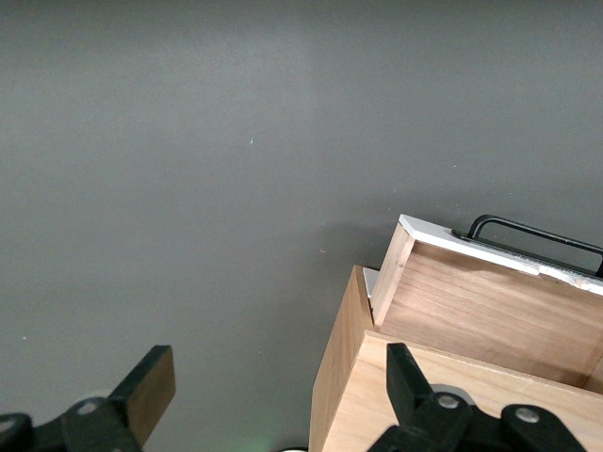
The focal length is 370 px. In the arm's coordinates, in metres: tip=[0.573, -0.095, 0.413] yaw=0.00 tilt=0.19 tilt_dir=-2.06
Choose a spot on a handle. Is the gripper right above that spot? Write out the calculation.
Handle: at (482, 220)
Spot straight below the gripper: (321, 201)
Offset right in the picture ≈ 0.189 m
Offset up in the picture ≈ 0.004 m
Picture right, in the arm's axes = (cos(yaw), sin(yaw)) = (cos(0.00), sin(0.00)) = (1.000, 0.000)
Picture up, in the arm's axes = (-sin(yaw), cos(yaw)) = (0.000, 1.000)
Move = offset right × picture right + offset up × picture up = 0.189 × (1.000, 0.000) + 0.004 × (0.000, 1.000) = (0.189, 0.004) m
Target = tip + move = (0.573, -0.095) + (0.189, 0.004) = (0.762, -0.091) m
Distance to move = √(0.189² + 0.004²) = 0.189 m
Lined up (within 0.02 m)? 0.189 ≥ 0.02, so no
